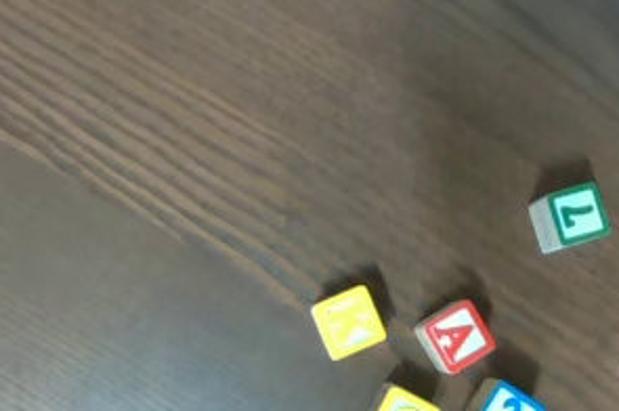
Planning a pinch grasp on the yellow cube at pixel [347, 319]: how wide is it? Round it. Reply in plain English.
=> The physical width of the yellow cube at pixel [347, 319] comes out to 1 inch.
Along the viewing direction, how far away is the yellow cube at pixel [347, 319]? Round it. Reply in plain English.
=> The yellow cube at pixel [347, 319] sits 14 inches from the camera.
